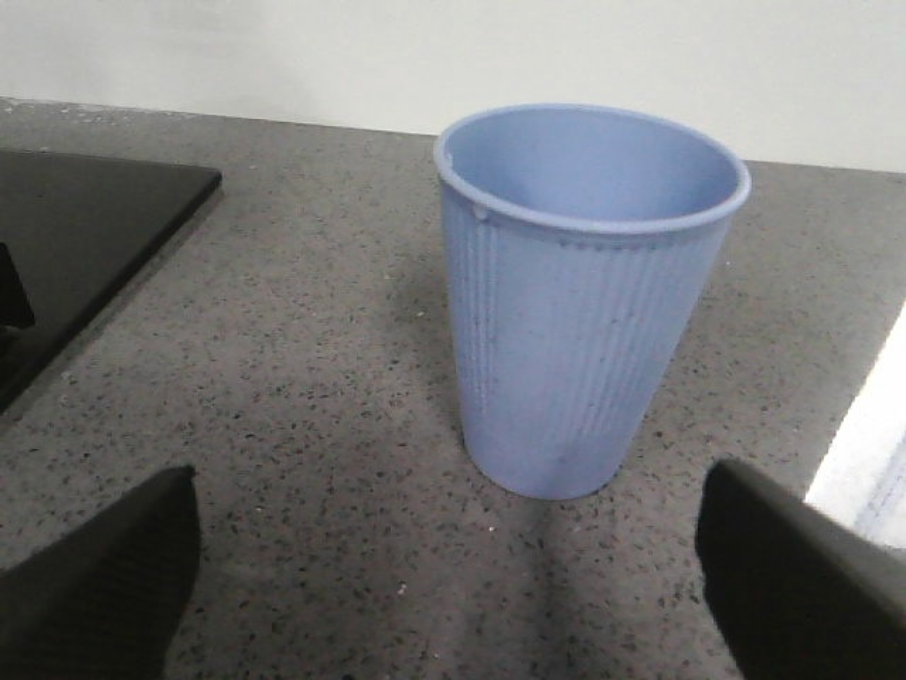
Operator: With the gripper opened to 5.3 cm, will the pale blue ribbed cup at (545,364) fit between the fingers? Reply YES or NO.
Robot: NO.
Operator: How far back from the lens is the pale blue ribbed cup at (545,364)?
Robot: 17.2 cm.
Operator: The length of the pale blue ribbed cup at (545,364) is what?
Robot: 11.1 cm.
